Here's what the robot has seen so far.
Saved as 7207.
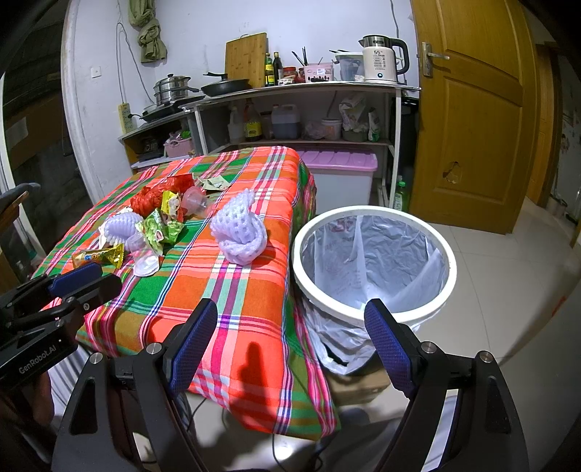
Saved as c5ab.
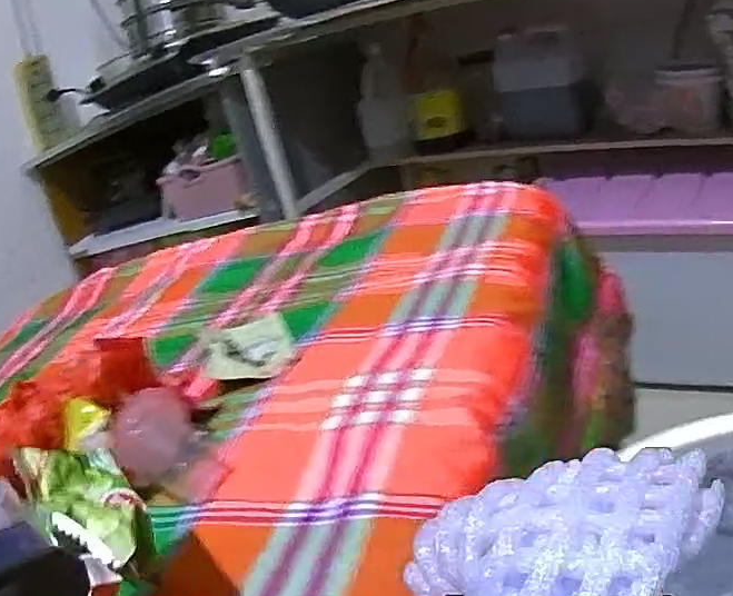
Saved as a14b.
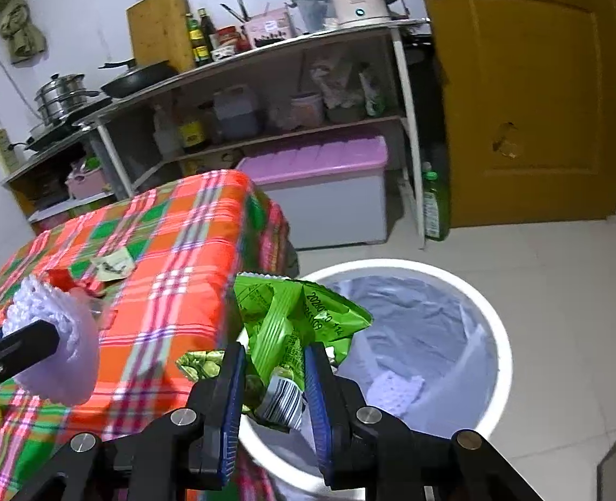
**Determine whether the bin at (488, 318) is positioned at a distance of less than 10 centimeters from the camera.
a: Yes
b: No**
b

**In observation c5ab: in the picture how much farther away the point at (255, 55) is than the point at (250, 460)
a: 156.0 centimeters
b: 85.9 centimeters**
b

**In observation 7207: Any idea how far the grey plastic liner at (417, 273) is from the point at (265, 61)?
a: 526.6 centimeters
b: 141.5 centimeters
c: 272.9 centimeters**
b

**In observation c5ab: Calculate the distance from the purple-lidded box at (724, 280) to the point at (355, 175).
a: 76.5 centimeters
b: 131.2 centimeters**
a

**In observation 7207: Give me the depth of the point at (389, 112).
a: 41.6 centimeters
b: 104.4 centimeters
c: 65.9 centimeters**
b

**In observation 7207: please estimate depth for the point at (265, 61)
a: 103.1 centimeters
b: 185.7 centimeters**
a

